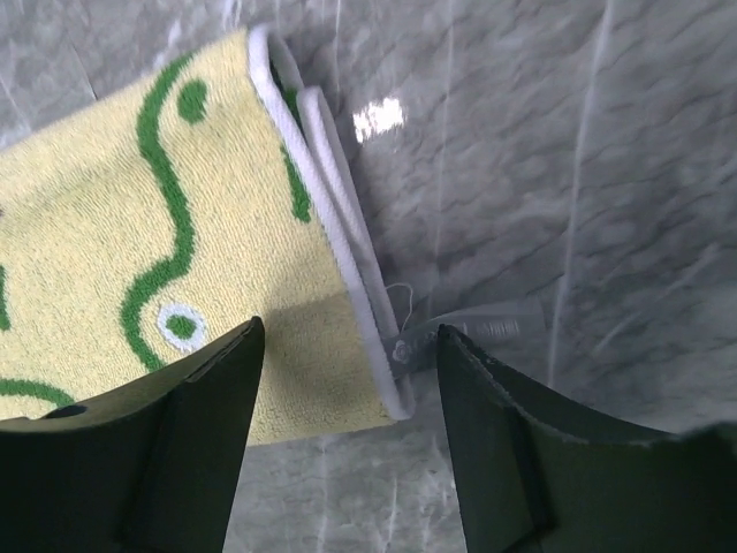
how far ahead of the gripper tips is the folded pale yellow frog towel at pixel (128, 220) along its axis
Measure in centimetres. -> 3.1cm along the approach axis.
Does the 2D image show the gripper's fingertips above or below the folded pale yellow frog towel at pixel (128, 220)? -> The gripper's fingertips appear below the folded pale yellow frog towel at pixel (128, 220) in the 2D image.
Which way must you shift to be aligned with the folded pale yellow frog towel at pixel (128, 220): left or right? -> Left, judging by the image.
